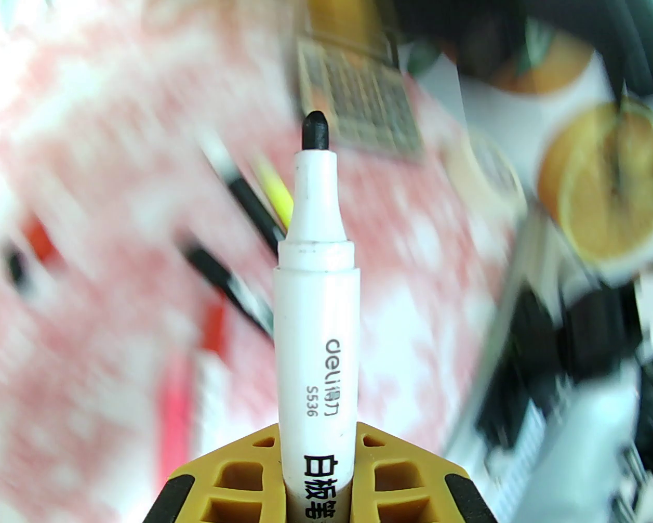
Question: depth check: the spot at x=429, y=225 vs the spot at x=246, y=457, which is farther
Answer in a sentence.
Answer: For the spot at x=429, y=225 versus the spot at x=246, y=457, the deeper object is the spot at x=429, y=225.

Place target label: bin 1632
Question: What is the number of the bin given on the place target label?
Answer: 1632

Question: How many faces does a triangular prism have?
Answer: A triangular prism has five faces.

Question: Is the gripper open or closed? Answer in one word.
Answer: Closed

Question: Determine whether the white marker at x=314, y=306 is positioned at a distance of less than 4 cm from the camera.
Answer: no

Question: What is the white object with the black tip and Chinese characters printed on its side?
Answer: A whiteboard marker

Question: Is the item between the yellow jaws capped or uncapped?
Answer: Uncapped

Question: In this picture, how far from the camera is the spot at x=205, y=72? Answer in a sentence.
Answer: Looking through the camera, the spot at x=205, y=72 is about 28.6 cm away.

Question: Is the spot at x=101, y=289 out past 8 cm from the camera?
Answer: yes

